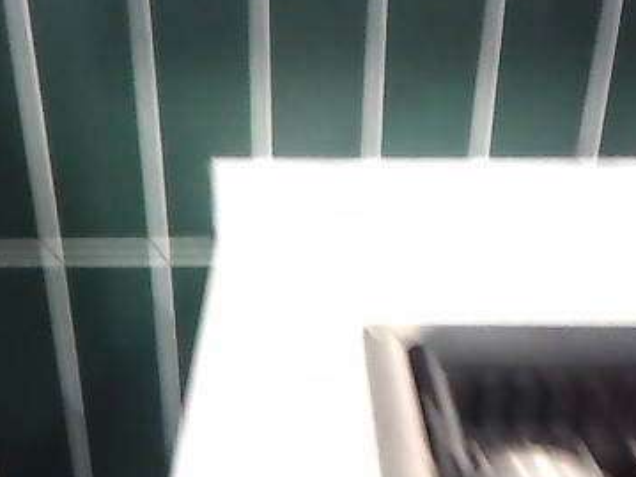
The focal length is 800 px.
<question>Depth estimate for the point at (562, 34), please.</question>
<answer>That's 0.541 metres.</answer>
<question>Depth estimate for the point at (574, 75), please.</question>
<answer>That's 0.552 metres.</answer>
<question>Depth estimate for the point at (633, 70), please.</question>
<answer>That's 0.550 metres.</answer>
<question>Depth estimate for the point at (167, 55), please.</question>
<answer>That's 0.540 metres.</answer>
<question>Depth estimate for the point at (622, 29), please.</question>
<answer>That's 0.541 metres.</answer>
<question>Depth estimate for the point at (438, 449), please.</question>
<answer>That's 0.395 metres.</answer>
